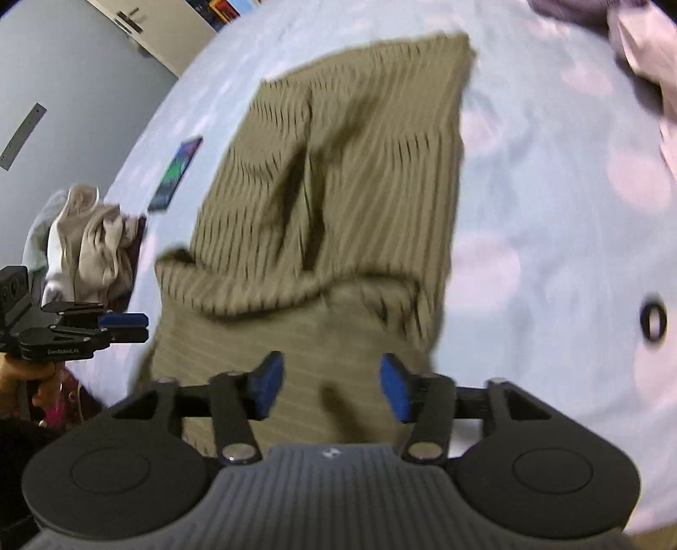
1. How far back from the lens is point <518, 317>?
20.2 centimetres
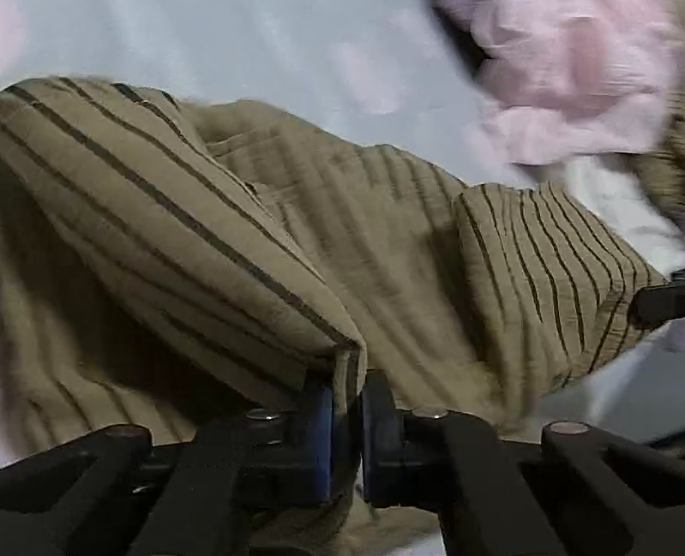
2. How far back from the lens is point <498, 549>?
6.5 centimetres
